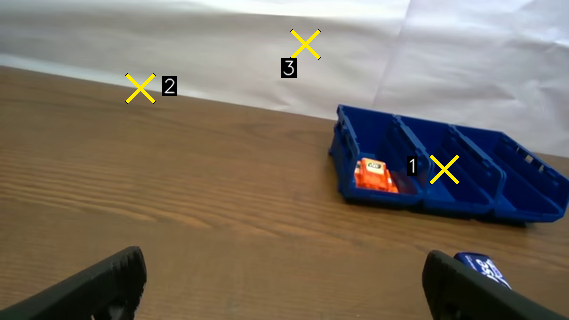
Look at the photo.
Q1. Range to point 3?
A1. roughly 53.0cm

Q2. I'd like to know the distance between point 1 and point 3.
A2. roughly 32.5cm

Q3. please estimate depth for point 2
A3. roughly 59.0cm

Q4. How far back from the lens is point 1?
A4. roughly 46.9cm

